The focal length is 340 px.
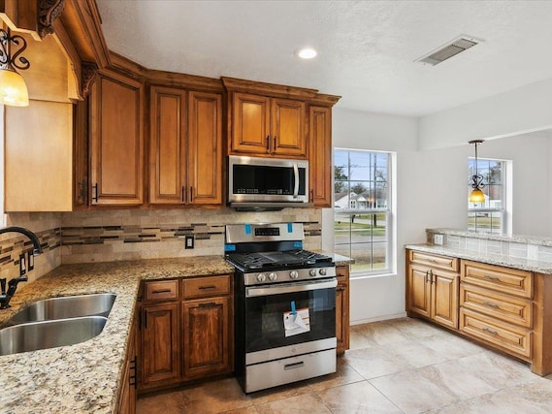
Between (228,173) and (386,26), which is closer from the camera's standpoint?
(386,26)

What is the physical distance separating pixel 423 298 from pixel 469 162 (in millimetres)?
2024

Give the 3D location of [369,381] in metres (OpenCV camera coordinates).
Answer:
(0.74, 1.38, 2.69)

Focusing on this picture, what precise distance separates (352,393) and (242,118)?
2349 mm

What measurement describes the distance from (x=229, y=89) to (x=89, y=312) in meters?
1.97

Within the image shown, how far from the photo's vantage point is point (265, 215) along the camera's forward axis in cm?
338

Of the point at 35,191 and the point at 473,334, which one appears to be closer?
the point at 35,191

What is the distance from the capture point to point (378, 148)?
400cm

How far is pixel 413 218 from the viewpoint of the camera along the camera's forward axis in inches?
165

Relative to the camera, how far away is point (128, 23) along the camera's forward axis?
1.97 metres

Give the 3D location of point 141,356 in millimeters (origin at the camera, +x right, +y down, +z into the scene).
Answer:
(-959, 1064, 2446)

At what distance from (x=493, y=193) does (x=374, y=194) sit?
2157 mm

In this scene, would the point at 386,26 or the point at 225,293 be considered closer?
the point at 386,26

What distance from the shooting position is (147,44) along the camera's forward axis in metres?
2.24

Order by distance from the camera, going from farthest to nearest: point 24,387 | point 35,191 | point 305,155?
point 305,155 > point 35,191 > point 24,387

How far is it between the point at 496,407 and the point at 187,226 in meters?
2.75

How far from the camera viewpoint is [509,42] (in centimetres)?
214

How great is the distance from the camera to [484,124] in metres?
3.33

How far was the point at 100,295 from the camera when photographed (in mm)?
1934

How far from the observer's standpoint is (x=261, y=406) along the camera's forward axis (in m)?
2.39

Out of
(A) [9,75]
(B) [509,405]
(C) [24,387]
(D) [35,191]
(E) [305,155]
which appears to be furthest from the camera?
(E) [305,155]

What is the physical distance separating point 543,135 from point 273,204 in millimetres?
4775

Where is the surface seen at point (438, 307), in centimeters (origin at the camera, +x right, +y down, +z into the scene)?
(179, 111, 371)
